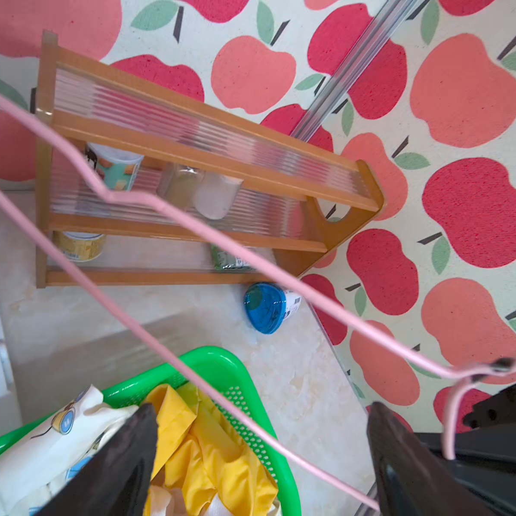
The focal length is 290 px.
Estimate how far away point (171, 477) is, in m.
0.338
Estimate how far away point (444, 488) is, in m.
0.061
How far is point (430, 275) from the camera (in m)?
0.571
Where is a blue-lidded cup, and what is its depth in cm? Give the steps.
Position in the image: (270, 303)
Edges: (251, 285), (285, 319)
Apparent size = √((285 − 251)² + (319 − 285)²) = 48 px
Real size ≈ 9.4 cm
Distance = focal length × real size / apparent size = 290 × 9.4 / 48 = 56.8 cm
